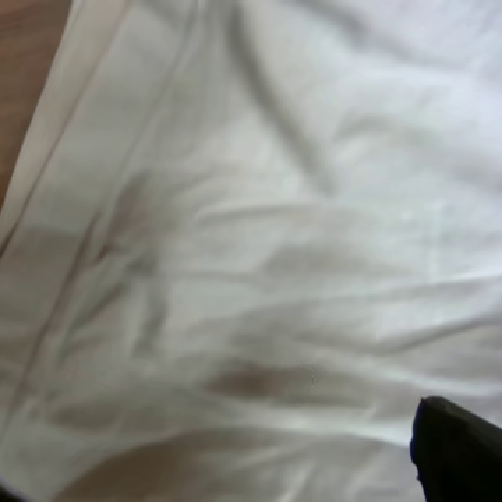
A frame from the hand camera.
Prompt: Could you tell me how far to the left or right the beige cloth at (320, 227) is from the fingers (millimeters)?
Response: 54 millimeters right.

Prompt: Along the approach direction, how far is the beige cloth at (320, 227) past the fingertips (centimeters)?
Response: 11.4 centimeters.

